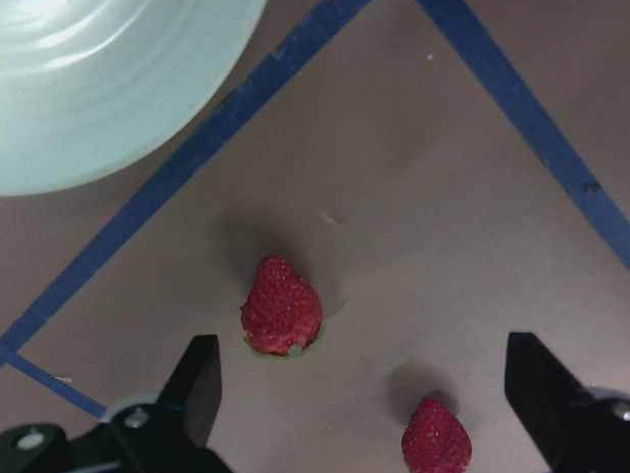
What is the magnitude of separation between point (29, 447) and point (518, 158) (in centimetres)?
15.3

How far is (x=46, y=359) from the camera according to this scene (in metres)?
0.23

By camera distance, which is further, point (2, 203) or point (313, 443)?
point (313, 443)

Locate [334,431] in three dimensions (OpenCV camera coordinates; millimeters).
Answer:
(10, 97, 239)

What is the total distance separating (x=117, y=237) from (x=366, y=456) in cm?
16.5

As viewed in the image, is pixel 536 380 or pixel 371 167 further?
pixel 371 167

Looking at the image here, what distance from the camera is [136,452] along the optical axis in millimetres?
90

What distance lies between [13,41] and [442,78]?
0.425ft

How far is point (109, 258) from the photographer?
7.59 inches

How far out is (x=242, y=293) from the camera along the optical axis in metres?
0.20

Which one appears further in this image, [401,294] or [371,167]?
[401,294]

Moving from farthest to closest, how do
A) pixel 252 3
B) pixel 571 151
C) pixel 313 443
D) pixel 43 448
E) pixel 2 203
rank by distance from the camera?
pixel 313 443 > pixel 2 203 > pixel 571 151 > pixel 252 3 > pixel 43 448

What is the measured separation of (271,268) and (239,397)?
0.09 meters

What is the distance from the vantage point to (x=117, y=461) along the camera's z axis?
8.8cm

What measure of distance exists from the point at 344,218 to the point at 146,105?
0.249ft

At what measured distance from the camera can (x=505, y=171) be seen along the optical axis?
159 millimetres

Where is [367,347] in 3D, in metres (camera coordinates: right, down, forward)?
(0.023, 0.048, 0.207)

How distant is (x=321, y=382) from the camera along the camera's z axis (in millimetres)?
221

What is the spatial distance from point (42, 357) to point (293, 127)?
0.549 feet

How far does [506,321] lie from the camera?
0.19 metres

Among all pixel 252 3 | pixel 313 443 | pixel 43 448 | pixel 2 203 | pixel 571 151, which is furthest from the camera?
pixel 313 443

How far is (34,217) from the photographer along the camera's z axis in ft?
0.61

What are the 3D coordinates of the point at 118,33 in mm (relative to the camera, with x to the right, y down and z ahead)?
(-57, -59, 138)
